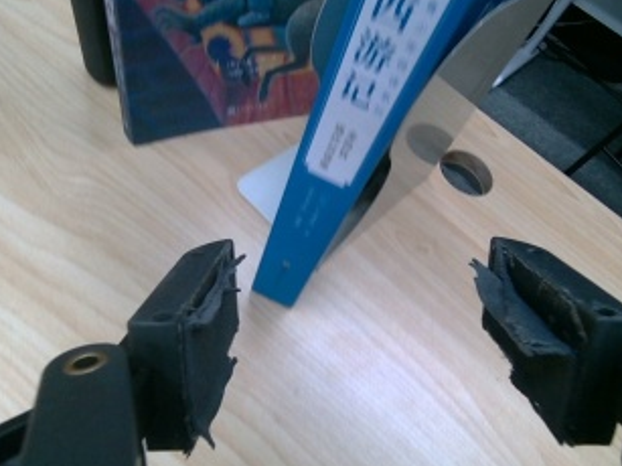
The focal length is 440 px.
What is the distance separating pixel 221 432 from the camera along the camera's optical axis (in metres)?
0.225

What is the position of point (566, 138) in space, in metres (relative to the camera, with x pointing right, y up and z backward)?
(0.923, 0.341, -1.559)

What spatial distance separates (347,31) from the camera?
4.75 inches

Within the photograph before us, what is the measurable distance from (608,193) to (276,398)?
1.612 m

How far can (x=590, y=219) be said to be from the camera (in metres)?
0.380

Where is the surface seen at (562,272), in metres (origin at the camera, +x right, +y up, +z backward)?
(0.046, -0.007, -0.079)

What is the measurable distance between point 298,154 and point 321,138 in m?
0.014

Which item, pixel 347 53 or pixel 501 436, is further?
pixel 501 436

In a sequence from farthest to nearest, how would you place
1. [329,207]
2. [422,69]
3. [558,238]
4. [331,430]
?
1. [558,238]
2. [331,430]
3. [329,207]
4. [422,69]

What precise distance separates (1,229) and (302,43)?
0.739 feet

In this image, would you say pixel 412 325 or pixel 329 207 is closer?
pixel 329 207

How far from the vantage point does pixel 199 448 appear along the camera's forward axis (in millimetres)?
219

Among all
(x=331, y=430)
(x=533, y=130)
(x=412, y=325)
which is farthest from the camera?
(x=533, y=130)

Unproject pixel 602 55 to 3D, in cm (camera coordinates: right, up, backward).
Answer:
(120.1, 73.0, -176.8)

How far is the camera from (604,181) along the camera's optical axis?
148.7 cm

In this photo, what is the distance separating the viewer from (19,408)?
210 millimetres

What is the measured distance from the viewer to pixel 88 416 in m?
0.054

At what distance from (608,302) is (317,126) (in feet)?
0.346

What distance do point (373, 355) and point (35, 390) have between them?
0.589 ft

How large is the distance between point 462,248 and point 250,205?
16.0cm

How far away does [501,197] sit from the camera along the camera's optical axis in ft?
1.198

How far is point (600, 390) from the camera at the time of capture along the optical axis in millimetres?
67

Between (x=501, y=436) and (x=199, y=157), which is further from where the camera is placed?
(x=199, y=157)
